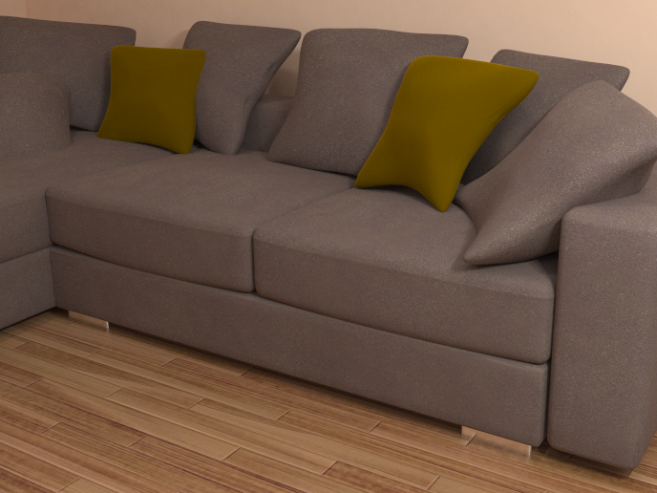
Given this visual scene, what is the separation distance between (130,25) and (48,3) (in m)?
0.68

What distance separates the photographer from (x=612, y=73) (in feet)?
8.94

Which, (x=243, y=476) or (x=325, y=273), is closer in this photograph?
(x=243, y=476)

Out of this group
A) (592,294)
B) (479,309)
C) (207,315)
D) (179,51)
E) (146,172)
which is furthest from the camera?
(179,51)

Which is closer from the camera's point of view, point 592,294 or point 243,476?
point 592,294

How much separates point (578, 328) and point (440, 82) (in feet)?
3.53

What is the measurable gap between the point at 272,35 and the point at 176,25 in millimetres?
992

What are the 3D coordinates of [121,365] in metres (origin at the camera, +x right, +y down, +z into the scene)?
(-0.73, 0.42, 3.08)

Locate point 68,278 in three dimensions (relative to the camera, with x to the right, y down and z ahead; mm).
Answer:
(-1009, 122, 3366)

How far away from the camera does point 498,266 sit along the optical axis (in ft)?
7.85

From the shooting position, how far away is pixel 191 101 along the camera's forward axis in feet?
12.7

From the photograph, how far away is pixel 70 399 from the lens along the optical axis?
2.85m

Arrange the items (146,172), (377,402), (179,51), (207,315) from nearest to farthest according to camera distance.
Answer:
(377,402), (207,315), (146,172), (179,51)

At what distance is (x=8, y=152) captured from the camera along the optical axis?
362 cm

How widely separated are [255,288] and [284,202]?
339mm

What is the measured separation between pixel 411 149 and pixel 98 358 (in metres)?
1.35

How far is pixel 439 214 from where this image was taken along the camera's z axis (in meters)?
2.77

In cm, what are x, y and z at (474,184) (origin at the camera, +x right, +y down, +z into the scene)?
(48, -20, 277)

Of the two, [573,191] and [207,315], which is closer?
[573,191]

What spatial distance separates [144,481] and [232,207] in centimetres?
97

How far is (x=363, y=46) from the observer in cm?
339

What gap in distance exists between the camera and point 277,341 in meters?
2.84

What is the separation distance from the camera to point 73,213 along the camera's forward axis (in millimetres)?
3229
